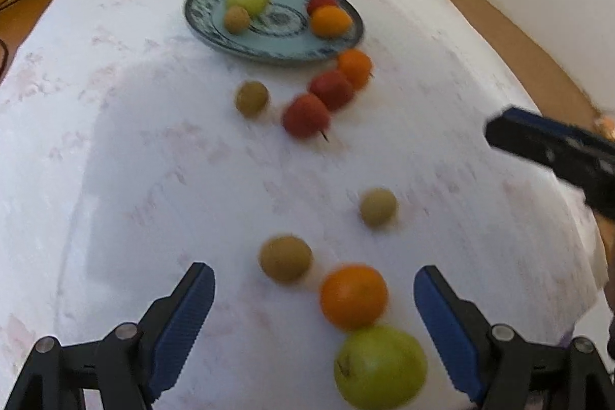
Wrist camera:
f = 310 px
The blue patterned plate seen at (279, 36), as compared with the green apple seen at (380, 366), is found further to the left in the image.
Toward the orange seen at (355, 290), the blue patterned plate seen at (279, 36) must move in the image in this vertical direction: down.
Pushing the orange seen at (355, 290) to the blue patterned plate seen at (279, 36) moves it, in depth from the camera, farther
Pushing the blue patterned plate seen at (279, 36) to the green apple moves it, in depth from the camera, closer
Looking at the image, the green apple is positioned relative to the blue patterned plate seen at (279, 36) in this vertical direction: down.
